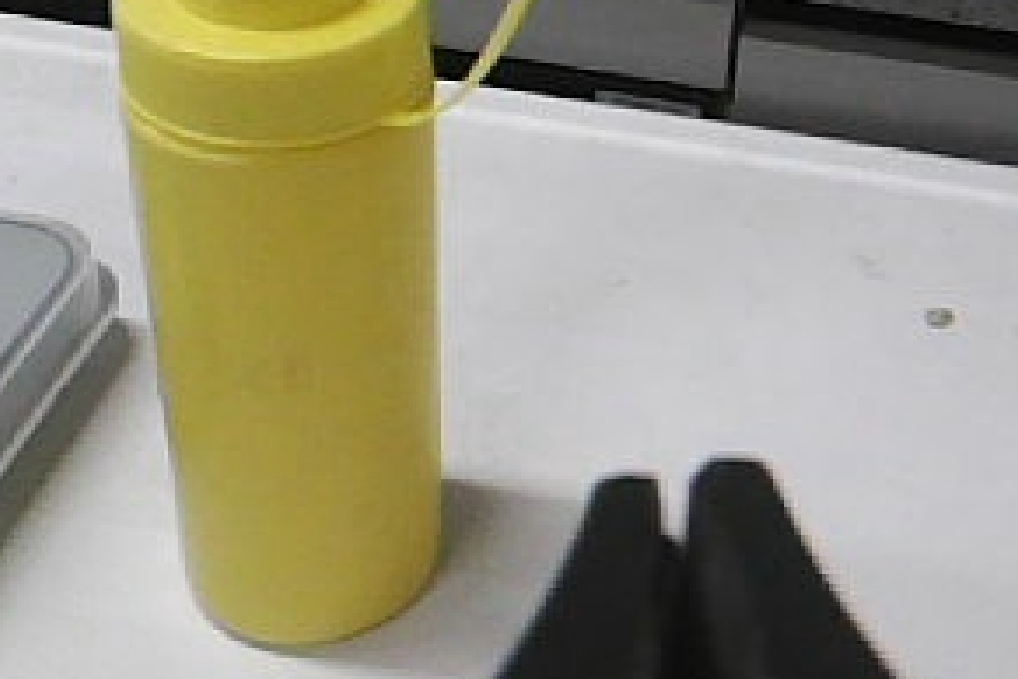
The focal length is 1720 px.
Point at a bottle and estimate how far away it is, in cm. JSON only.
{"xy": [274, 40], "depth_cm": 32.6}
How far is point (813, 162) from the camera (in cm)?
59.8
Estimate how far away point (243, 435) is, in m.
0.367
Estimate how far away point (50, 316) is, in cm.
44.8
